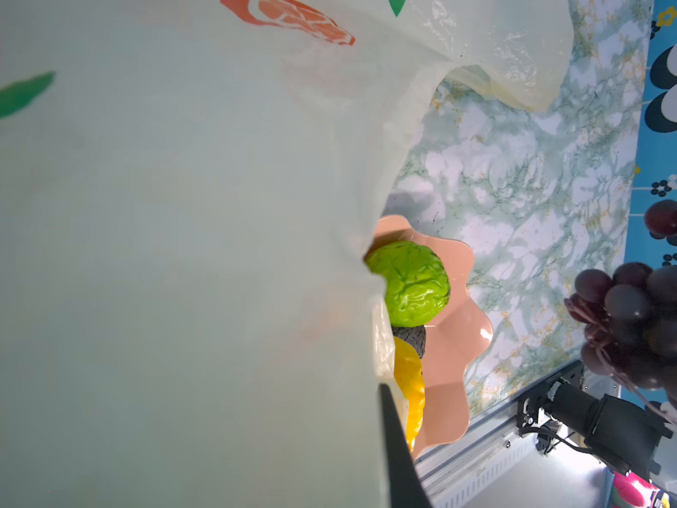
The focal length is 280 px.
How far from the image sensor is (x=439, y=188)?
1.030ft

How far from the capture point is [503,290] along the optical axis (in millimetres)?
391

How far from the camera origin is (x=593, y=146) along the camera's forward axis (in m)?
0.431

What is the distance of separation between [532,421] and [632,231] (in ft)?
1.467

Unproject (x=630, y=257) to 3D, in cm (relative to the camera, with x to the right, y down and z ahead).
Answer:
(66.0, 0.9, 56.8)

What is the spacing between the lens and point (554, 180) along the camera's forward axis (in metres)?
0.401

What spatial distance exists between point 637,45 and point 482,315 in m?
0.606

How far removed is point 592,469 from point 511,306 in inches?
22.19

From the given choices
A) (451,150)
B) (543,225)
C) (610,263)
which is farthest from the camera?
(610,263)

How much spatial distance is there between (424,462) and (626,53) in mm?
720

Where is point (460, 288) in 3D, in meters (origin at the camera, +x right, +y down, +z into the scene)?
(0.128, 0.033, 0.284)

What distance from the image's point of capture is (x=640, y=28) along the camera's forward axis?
439 mm

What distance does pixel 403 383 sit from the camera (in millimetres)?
195

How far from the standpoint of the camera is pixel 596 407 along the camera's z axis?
16.62 inches

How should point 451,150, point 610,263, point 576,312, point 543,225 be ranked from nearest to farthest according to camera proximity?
1. point 576,312
2. point 451,150
3. point 543,225
4. point 610,263

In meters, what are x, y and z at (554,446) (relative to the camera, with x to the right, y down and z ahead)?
(0.417, 0.348, 0.521)

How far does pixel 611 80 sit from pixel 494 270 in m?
0.400

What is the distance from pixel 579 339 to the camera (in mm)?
512

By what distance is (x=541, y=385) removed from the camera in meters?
0.471

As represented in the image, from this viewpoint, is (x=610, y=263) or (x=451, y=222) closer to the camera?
(x=451, y=222)

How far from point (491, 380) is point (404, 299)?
318mm

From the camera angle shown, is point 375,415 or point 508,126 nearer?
point 375,415

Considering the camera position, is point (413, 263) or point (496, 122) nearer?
point (413, 263)
